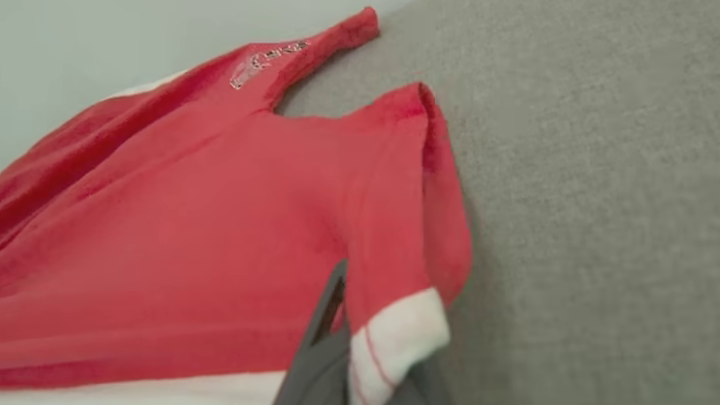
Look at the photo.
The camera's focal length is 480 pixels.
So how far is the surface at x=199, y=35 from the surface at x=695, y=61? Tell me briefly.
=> Just about 475 millimeters.
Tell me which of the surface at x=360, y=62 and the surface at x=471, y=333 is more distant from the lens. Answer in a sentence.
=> The surface at x=360, y=62 lies farther out.
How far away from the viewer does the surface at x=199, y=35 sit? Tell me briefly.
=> 513 millimeters.
